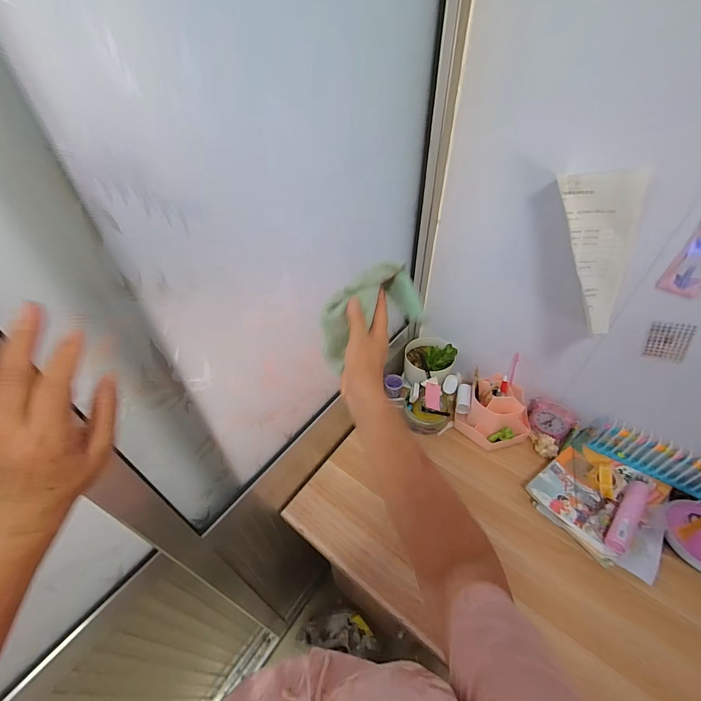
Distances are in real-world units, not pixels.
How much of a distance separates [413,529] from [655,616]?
23.50 inches

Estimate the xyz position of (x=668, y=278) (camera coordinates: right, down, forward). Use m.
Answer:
(0.545, -0.123, 0.569)

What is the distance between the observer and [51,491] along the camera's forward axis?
239 mm

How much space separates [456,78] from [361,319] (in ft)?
1.681

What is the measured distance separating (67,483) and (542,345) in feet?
2.715

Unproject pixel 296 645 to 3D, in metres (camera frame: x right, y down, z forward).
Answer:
(-0.168, 0.917, 1.033)

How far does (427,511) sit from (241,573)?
596 mm

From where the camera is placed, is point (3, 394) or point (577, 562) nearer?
point (3, 394)

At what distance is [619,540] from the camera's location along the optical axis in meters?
0.634

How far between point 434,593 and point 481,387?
573 mm

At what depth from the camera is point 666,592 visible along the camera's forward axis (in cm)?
60.7

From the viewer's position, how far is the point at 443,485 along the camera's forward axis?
0.367 metres

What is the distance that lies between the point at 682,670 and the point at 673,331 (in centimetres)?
57.3

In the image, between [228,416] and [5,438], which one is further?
[228,416]

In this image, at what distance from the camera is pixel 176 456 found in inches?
17.47

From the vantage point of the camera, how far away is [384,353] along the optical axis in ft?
1.341

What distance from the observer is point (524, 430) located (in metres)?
0.806

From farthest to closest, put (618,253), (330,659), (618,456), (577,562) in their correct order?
(618,456), (577,562), (618,253), (330,659)

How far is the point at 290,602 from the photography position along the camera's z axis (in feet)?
3.680

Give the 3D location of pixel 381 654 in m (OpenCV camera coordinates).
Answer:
(0.093, 0.914, 0.999)

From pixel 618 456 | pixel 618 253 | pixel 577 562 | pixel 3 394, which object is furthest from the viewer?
pixel 618 456

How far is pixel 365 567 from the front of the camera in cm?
67.8

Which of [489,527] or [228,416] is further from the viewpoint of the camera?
[489,527]
